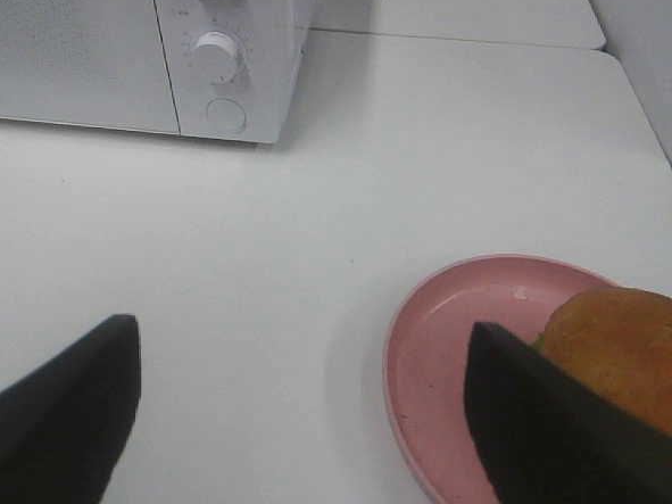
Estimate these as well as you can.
Question: Lateral shift needed to align the end effector with the round pink plate near column 446, row 332? [centimeters] Answer in a sentence.
Answer: Seen from the wrist camera, the round pink plate near column 446, row 332 is offset from the fingertips by 9.6 centimeters to the right.

Question: So how far away from us is the round pink plate near column 446, row 332 in this picture? [centimeters] Answer in a sentence.
Answer: The depth at the round pink plate near column 446, row 332 is 39.6 centimeters.

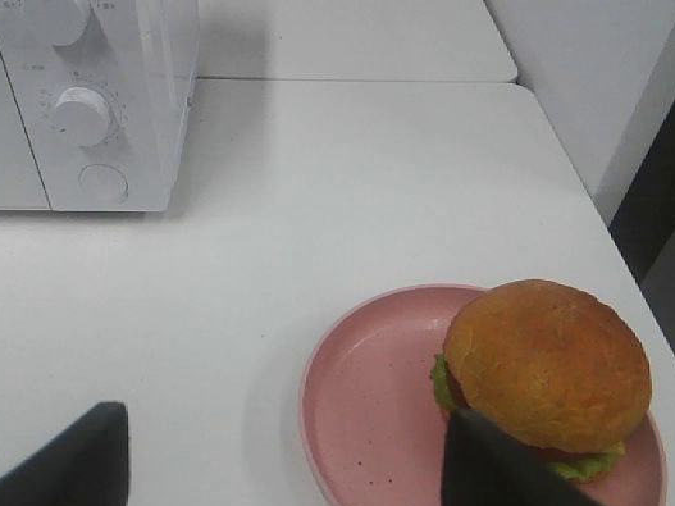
Question: Lateral shift needed to align the end effector with the burger? [centimeters] Answer in a sentence.
Answer: Seen from the wrist camera, the burger is offset from the fingertips by 11.7 centimeters to the right.

Question: So how far away from us is the pink plate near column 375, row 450 in this picture? [centimeters] Tell me briefly.
Answer: The depth at the pink plate is 36.7 centimeters.

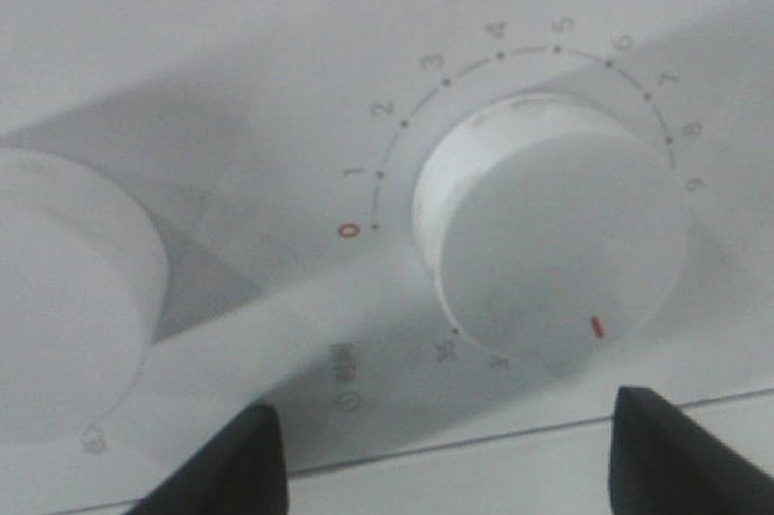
Question: Lateral shift needed to align the end effector with the timer knob? [centimeters] Answer in a sentence.
Answer: Seen from the wrist camera, the timer knob is offset from the fingertips by 1.1 centimeters to the right.

Question: So how far away from us is the timer knob in this picture? [centimeters] Tell me briefly.
Answer: The depth at the timer knob is 9.4 centimeters.

